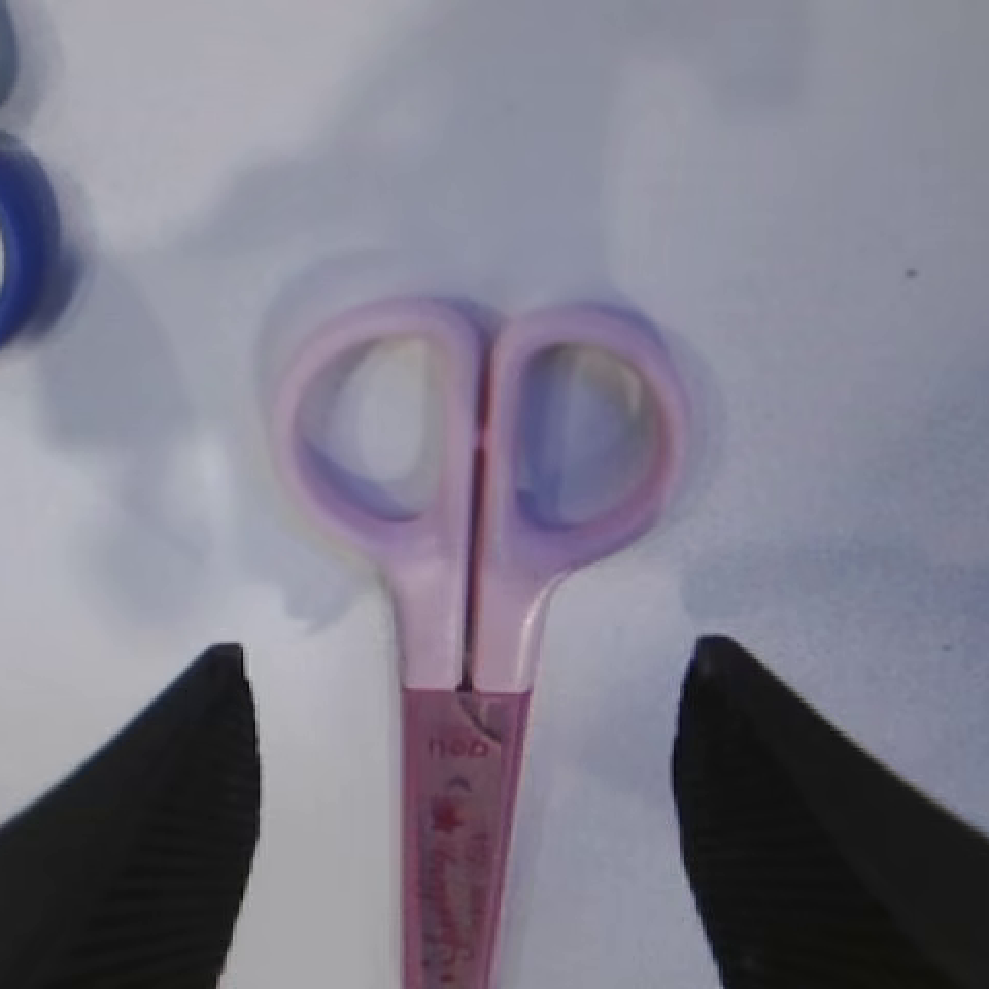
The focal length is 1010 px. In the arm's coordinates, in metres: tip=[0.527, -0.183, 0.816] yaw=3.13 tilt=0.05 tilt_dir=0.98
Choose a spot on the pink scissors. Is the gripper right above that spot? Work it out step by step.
Pink scissors: at (472, 555)
Spot straight below the gripper: (464, 583)
Gap right in the picture ~ 0.001 m
Gap up in the picture ~ 0.003 m
Picture right, in the arm's axes = (cos(yaw), sin(yaw)) = (cos(3.13), sin(3.13)) = (-1.000, 0.012)
Picture up, in the arm's axes = (-sin(yaw), cos(yaw)) = (-0.012, -1.000)
Move = gap right * picture right + gap up * picture up = 0.001 * (-1.000, 0.012) + 0.003 * (-0.012, -1.000) = (-0.001, -0.003) m
New position = tip + move = (0.527, -0.183) + (-0.001, -0.003) = (0.526, -0.186) m
Length of the move = sqrt((-0.001)**2 + (-0.003)**2) = 0.003 m
Lined up (within 0.02 m)? 0.003 < 0.02, so yes
